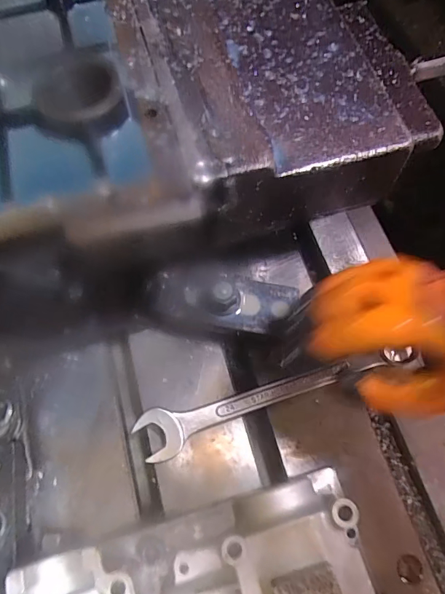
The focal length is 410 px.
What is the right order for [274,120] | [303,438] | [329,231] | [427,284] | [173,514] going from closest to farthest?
[427,284]
[274,120]
[173,514]
[303,438]
[329,231]

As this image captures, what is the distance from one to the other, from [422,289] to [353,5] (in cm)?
31.2

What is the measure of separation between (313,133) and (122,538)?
0.333m

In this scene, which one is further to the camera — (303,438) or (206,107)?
(303,438)

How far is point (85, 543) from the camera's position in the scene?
0.319 meters

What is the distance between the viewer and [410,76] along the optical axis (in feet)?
1.210

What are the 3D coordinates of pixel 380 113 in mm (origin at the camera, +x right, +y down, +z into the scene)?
(112, -130, 292)

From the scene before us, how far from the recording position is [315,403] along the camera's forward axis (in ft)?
1.231

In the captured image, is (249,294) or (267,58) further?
(249,294)

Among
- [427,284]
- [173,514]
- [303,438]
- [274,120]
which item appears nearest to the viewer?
[427,284]

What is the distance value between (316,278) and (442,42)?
1.258 ft

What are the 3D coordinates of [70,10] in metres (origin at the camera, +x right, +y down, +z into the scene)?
(-0.113, -0.213, 0.308)

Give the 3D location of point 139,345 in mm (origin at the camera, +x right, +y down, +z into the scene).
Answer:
(-81, 47, 399)

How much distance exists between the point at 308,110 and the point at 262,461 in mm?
286

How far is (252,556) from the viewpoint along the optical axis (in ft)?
0.907

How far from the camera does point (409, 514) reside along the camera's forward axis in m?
0.348

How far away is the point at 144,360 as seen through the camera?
39.4 centimetres

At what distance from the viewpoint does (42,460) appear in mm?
364

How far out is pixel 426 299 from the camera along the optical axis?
9.78 inches

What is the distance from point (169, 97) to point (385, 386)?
0.767 feet

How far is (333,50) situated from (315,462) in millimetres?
334

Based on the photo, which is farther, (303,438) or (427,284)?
(303,438)

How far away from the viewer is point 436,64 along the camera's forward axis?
0.380m
